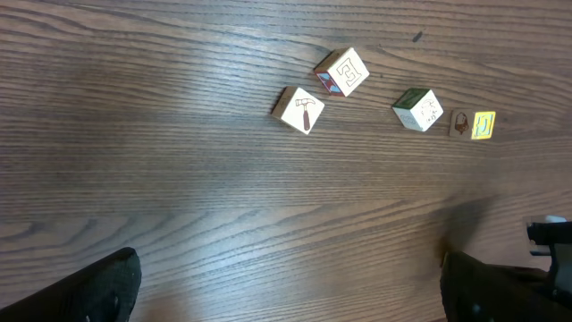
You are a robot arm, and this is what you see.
If a divider were set up midway between the pale block at pixel (417,108) and the lowest block at pixel (298,107), which compartment would the lowest block at pixel (298,107) end up in, from the camera's view: right or left?
left
Seen from behind a backlit sign showing this photo, does the lowest block at pixel (298,107) appear to the left or right of the pale block at pixel (417,108)?
right
